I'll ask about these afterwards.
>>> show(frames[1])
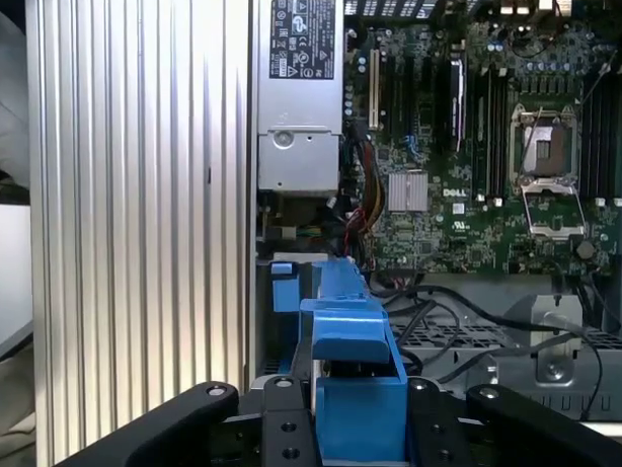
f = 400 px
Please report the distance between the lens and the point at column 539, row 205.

46.3 centimetres

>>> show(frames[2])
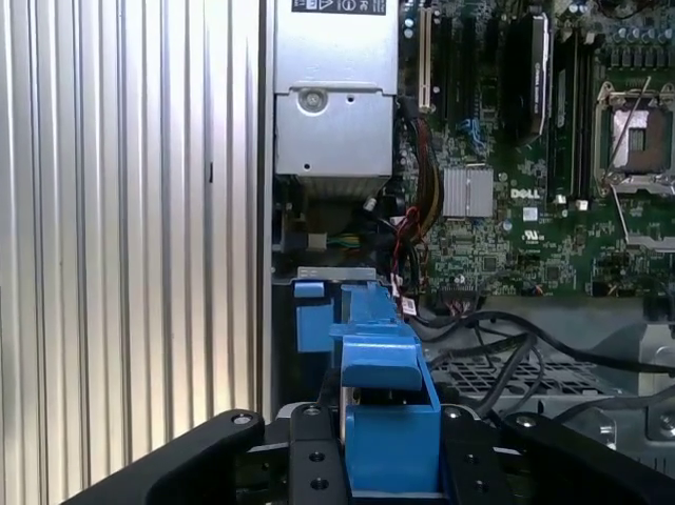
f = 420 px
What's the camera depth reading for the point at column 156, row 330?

38.1 centimetres

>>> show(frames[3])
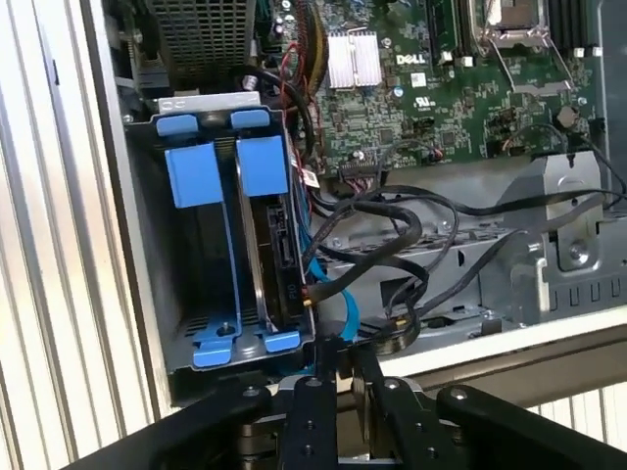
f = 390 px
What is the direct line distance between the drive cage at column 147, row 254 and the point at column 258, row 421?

10.3 centimetres

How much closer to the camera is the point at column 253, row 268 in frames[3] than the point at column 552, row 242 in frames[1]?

27.4 centimetres

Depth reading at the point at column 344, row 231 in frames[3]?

34.3 centimetres

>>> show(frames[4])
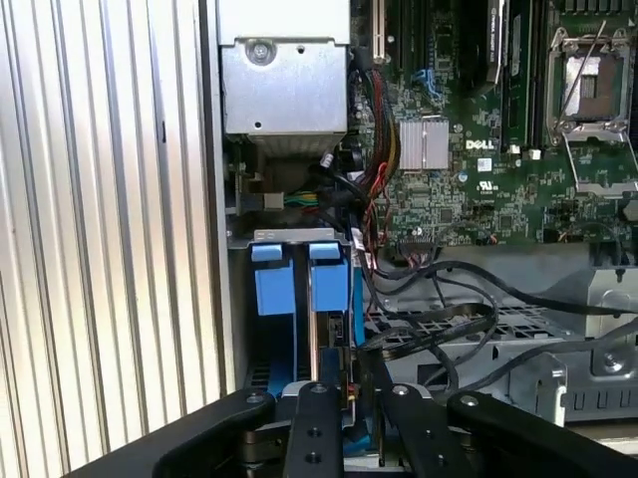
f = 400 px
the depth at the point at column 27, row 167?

33.9 centimetres

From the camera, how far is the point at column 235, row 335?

22.8 centimetres

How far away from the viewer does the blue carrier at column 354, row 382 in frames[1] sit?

10.2 centimetres

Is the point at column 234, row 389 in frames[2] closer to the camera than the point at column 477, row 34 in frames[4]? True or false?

false

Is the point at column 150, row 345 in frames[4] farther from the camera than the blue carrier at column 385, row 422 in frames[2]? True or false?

true

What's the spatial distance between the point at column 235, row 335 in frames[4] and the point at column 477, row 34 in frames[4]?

28.2 centimetres

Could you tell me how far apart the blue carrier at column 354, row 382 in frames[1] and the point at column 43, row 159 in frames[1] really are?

50.9 centimetres

